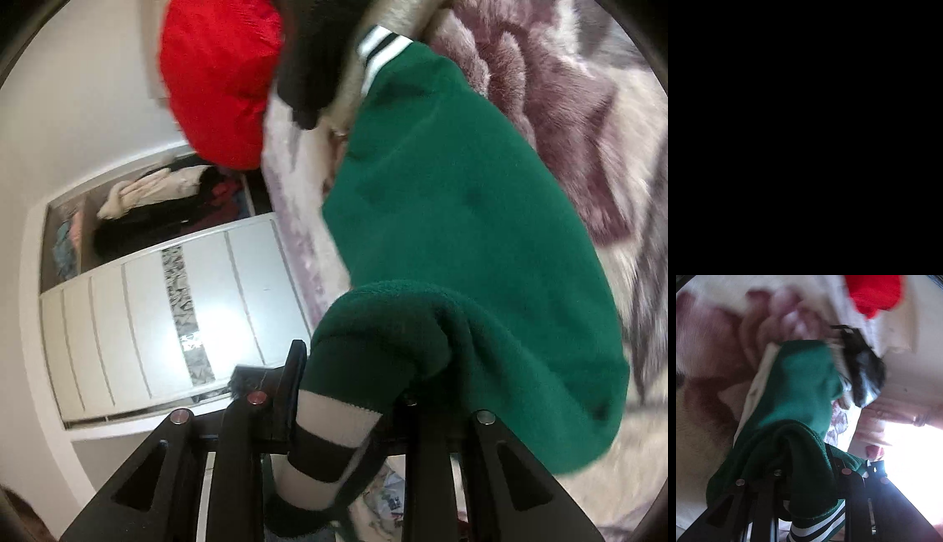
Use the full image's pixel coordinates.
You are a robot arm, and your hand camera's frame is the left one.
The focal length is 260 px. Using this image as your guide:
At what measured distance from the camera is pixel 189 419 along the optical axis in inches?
2.61

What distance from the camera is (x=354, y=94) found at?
284 millimetres

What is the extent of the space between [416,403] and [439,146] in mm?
206

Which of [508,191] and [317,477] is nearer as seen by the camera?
[317,477]

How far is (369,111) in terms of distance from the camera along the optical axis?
0.243 meters

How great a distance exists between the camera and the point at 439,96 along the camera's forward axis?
0.175 metres

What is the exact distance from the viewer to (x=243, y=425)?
65mm

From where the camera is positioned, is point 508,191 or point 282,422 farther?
point 508,191

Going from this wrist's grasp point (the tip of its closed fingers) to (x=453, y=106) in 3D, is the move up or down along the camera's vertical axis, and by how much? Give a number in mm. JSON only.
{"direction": "up", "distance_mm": 187}

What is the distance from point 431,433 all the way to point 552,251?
15.7 cm

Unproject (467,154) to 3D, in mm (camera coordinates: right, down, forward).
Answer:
(107, -104, 172)

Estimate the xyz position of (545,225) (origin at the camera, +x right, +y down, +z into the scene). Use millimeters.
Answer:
(148, -40, 135)

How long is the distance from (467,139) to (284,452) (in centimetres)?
23.5

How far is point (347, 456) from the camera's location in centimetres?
6.3

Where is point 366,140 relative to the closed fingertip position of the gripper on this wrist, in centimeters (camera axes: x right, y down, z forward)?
(3.2, -19.7, 13.0)

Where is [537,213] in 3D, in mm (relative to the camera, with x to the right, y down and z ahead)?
(144, -49, 139)

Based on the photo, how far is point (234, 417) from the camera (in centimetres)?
6.8

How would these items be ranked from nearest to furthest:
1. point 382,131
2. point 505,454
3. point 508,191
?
point 505,454 < point 508,191 < point 382,131

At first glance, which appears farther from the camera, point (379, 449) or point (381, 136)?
point (381, 136)

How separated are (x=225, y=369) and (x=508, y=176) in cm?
161.1

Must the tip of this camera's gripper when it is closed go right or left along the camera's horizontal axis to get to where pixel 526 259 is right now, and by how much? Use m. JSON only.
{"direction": "right", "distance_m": 0.136}

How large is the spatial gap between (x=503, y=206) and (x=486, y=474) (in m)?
0.180

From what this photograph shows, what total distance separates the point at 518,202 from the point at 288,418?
197mm

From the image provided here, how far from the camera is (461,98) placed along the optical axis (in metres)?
0.158

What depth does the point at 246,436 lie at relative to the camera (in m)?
0.060

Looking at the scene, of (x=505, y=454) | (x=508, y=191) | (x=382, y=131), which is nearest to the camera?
(x=505, y=454)

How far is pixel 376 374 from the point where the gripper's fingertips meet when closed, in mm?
64
